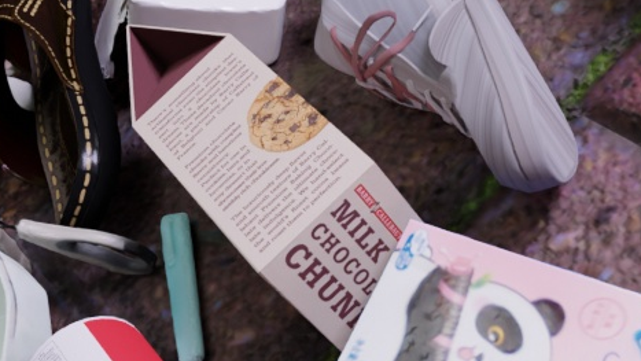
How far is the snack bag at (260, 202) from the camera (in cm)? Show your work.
Opposite edges: (128, 29), (377, 278)
Actual span ≈ 18.2 cm
Apparent span = √((377 - 128)² + (278 - 29)²) = 352 px
Focal length ≈ 1260 px
Depth = focal length · actual span / apparent span = 1260 · 18.2 / 352 = 65.1 cm
